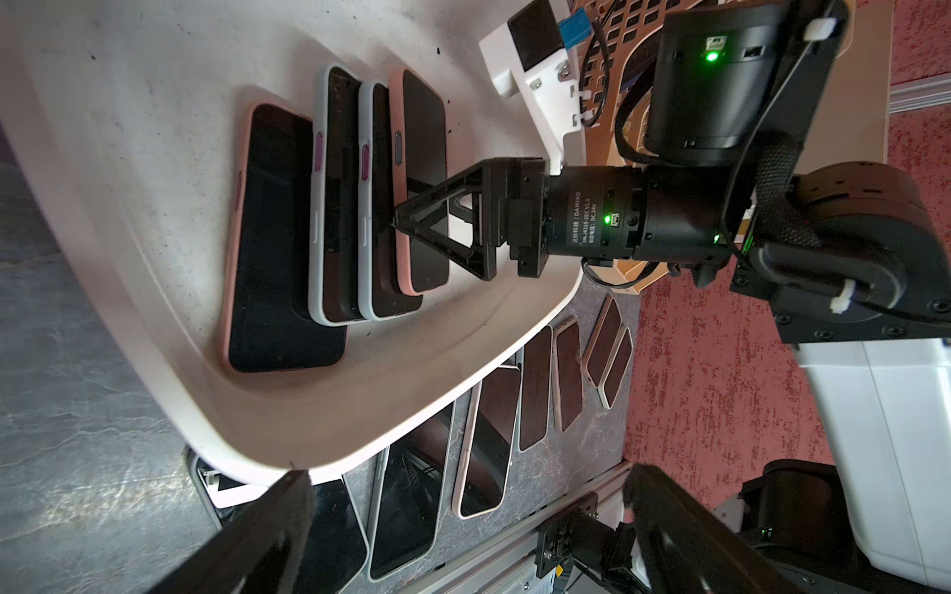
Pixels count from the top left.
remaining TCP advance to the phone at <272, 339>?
10.6 centimetres
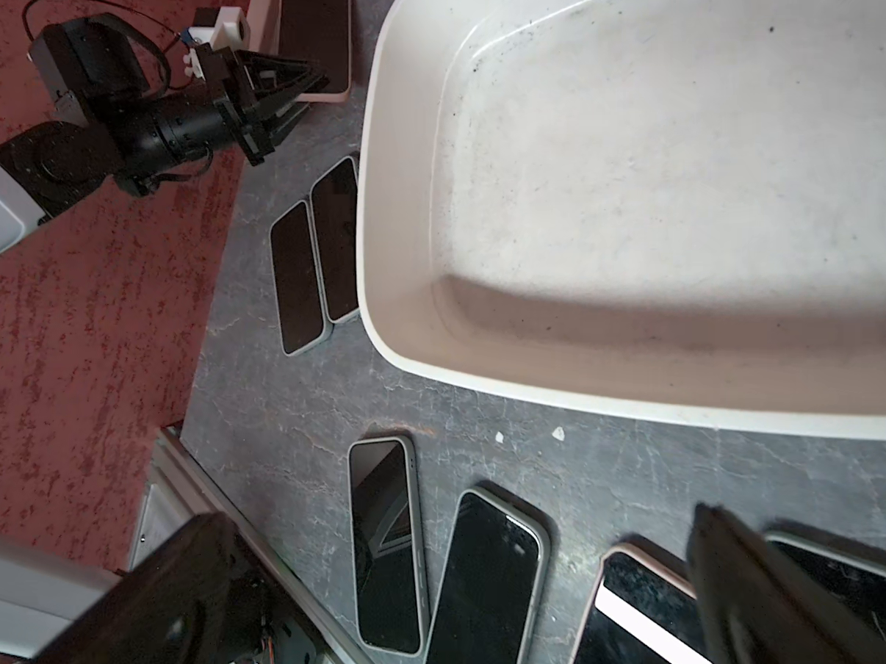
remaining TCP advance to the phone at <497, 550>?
16.7 centimetres
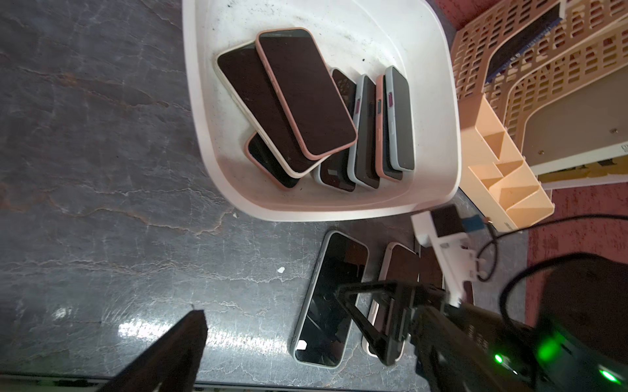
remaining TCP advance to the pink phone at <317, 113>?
20.5 centimetres
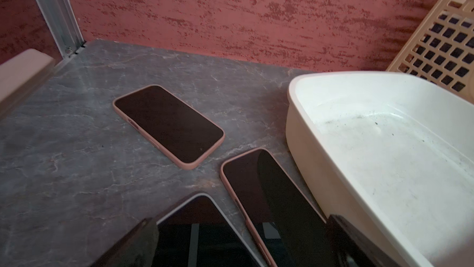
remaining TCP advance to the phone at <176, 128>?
14.5 centimetres
